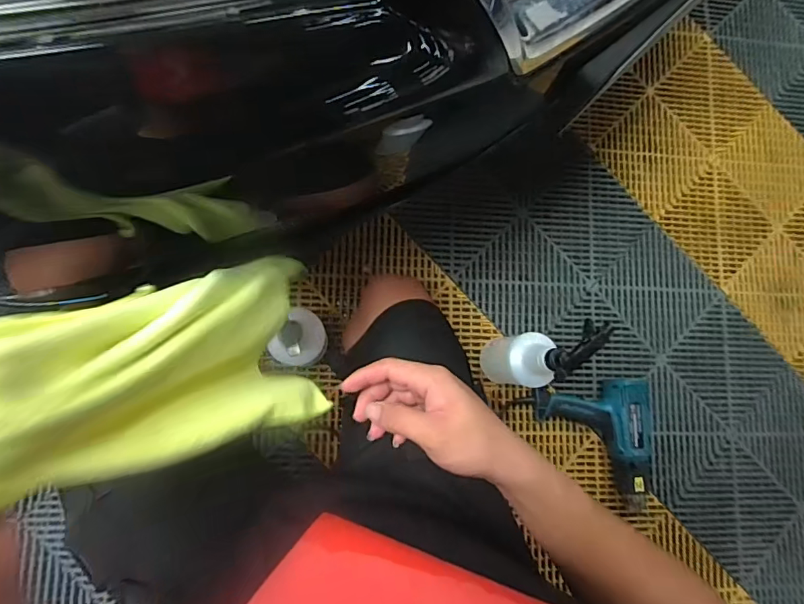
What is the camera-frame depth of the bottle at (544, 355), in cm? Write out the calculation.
Edges: (479, 359), (612, 332)
Physical size across the line of sight ≈ 21.3 cm
Size in the image = √((612 - 479)² + (359 - 332)²) = 136 px
Focal length ≈ 490 px
Distance = focal length × physical size / size in the image = 490 × 21.3 / 136 = 76.7 cm
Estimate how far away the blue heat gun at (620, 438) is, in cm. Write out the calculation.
Edges: (635, 378), (635, 511)
Physical size across the line of sight ≈ 23.9 cm
Size in the image = 511 - 378 = 133 px
Distance = focal length × physical size / size in the image = 490 × 23.9 / 133 = 88.1 cm
